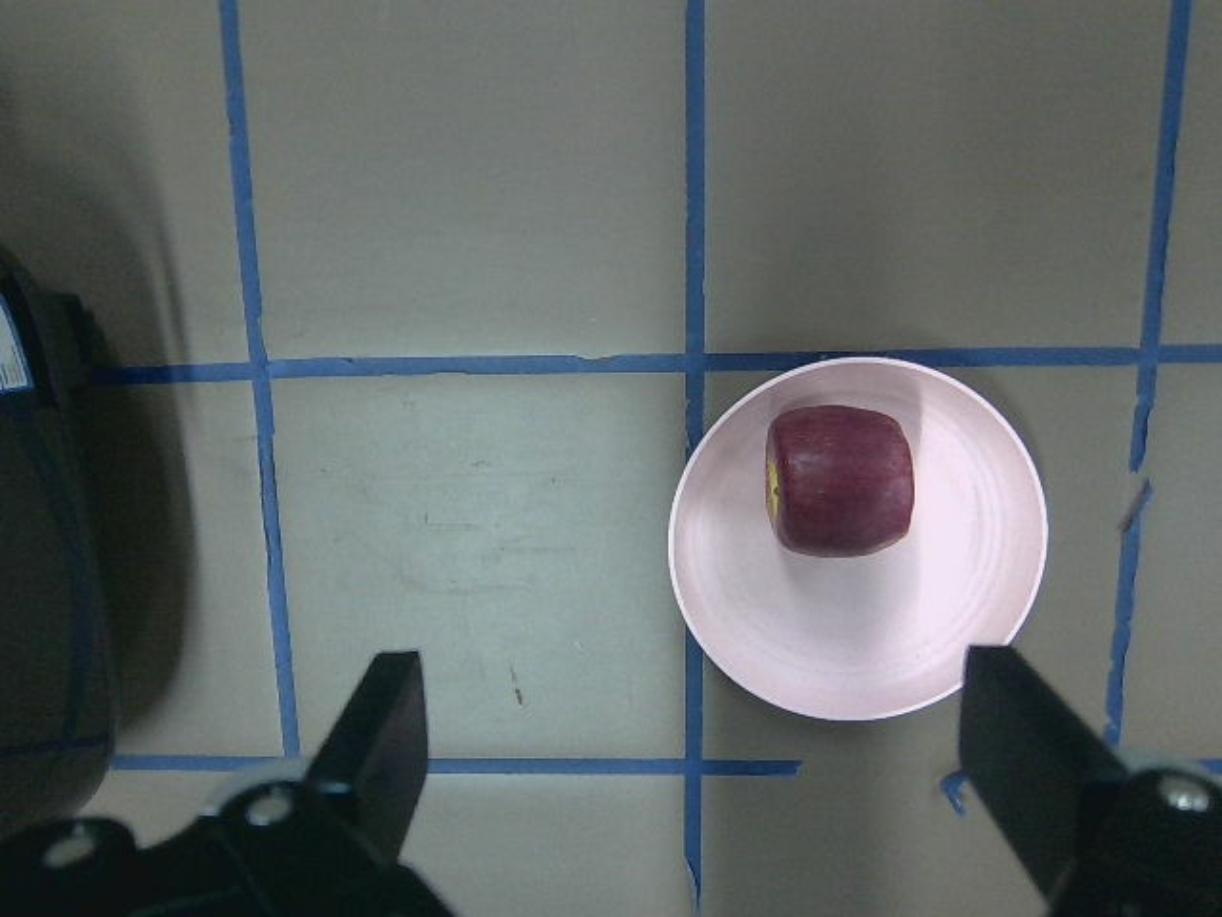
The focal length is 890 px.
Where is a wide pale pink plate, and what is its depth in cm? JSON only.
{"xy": [860, 639], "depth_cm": 50.5}
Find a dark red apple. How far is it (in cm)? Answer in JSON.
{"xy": [842, 491], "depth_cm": 41.2}
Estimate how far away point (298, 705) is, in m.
0.53
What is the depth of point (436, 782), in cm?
53.7
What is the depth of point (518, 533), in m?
0.51
